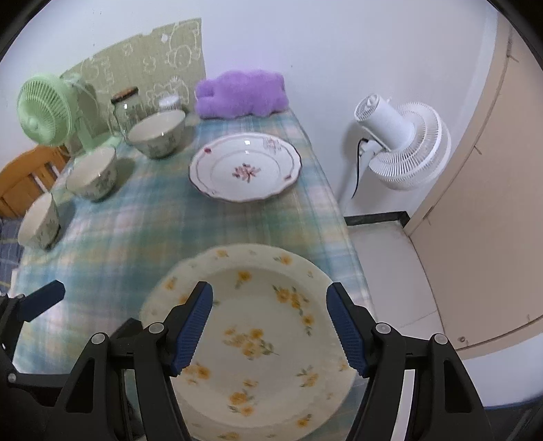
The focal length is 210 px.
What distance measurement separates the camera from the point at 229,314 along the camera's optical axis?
0.666ft

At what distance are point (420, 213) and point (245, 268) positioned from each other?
118.3cm

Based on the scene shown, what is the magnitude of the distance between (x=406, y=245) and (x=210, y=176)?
1.22m

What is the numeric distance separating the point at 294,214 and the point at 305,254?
0.06m

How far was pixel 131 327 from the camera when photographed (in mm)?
93

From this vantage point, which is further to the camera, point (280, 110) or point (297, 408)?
point (280, 110)

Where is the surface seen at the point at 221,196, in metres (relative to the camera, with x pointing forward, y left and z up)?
(0.275, 0.066, 0.032)

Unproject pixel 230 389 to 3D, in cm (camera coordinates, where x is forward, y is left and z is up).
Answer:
(15.8, 4.0, -16.6)

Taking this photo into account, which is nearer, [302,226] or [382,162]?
[302,226]

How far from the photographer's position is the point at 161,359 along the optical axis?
0.180 feet

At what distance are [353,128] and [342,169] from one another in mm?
187

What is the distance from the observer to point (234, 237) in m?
0.27

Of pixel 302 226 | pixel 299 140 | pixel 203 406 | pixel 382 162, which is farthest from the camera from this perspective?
pixel 382 162

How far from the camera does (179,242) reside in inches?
10.53

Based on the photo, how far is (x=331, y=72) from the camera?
1.572 feet

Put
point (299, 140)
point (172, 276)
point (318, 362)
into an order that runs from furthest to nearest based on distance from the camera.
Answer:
point (299, 140) > point (172, 276) > point (318, 362)

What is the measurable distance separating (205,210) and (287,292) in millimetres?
171

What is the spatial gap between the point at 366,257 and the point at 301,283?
3.275ft

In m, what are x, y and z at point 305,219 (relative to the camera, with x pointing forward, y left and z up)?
(0.293, -0.048, 0.002)

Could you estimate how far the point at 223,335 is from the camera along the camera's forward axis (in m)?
0.19

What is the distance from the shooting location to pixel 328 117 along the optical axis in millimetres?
605

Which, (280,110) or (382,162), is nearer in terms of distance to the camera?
(280,110)

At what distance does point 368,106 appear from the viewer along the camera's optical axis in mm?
436
